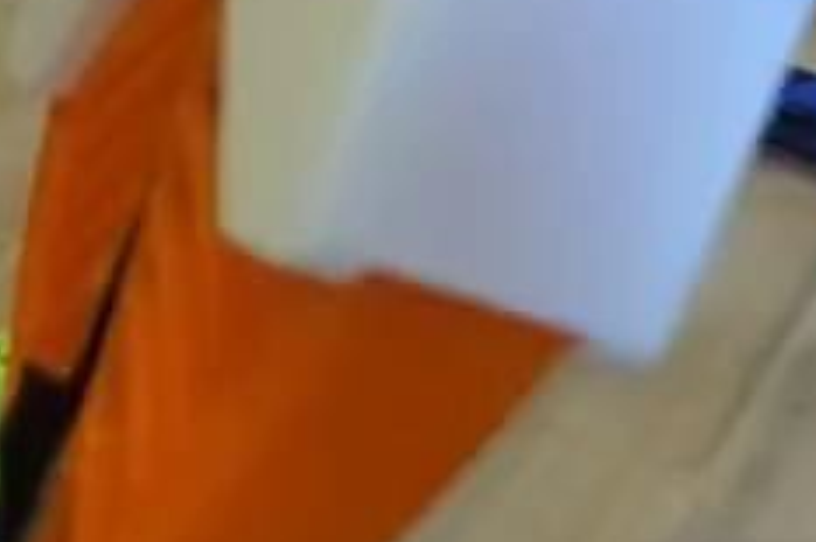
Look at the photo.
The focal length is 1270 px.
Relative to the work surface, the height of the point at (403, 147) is 249 millimeters.
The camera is 282 millimeters above the work surface.
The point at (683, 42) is 255 millimeters above the work surface.
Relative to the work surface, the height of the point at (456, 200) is 246 millimeters.
